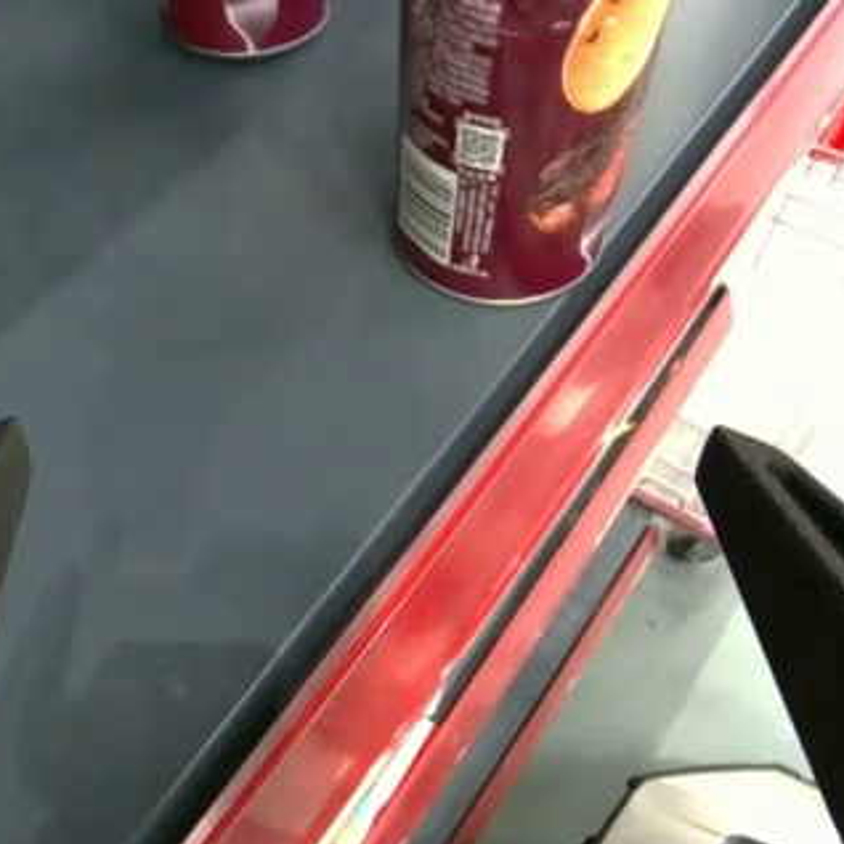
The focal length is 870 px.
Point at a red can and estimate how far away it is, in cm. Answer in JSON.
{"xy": [526, 70], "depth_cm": 20.0}
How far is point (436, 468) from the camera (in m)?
0.228
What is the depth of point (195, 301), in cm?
26.7
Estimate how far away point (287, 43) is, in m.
0.319
